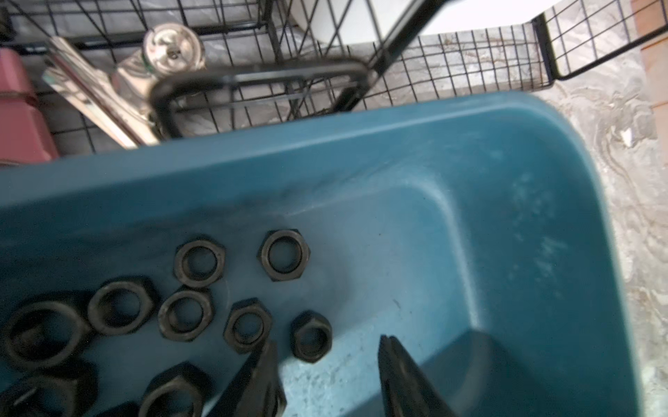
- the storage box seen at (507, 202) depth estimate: 107 mm
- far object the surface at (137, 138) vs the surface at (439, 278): The surface at (439, 278)
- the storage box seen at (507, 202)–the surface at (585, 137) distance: 180 mm
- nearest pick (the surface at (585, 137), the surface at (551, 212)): The surface at (551, 212)
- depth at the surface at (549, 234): 98 mm
